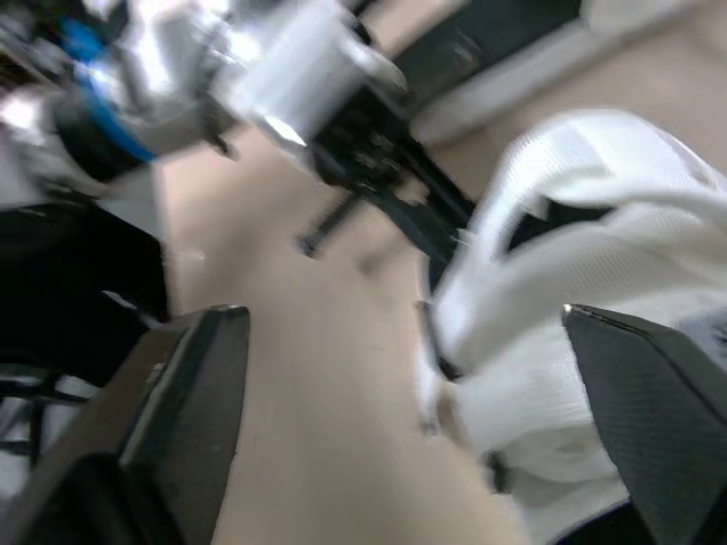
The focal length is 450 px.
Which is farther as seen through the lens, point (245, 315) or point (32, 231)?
point (32, 231)

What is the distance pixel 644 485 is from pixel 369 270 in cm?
18.1

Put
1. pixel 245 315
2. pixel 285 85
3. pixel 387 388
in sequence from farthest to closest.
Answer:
pixel 387 388
pixel 285 85
pixel 245 315

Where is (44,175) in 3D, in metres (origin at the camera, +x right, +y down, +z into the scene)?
(-0.191, -0.059, 0.262)

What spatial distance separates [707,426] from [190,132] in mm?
257

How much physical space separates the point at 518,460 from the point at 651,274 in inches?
2.73

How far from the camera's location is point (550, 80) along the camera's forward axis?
0.810 feet

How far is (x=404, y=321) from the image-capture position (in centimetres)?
22.4

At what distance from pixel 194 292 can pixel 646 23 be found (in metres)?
0.309

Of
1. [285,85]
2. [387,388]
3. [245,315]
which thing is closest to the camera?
[245,315]

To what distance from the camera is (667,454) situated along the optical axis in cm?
6.9

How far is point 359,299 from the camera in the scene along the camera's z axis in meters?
0.241

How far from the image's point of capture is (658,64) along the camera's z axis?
0.230 meters

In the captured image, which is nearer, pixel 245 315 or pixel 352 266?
pixel 245 315

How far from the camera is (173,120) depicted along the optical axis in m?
0.238

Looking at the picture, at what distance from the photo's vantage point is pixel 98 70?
232 millimetres

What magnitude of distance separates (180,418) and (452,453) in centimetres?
15.0

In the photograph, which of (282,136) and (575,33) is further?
(575,33)

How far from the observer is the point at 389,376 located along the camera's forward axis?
21.5 cm

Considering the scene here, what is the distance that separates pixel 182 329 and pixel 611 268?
0.396 ft

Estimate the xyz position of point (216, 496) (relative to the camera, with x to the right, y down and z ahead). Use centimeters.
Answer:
(-2.4, 3.7, 7.2)

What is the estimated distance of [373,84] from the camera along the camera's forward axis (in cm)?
15.6

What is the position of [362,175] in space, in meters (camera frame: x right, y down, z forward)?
(-0.001, -0.040, 0.179)
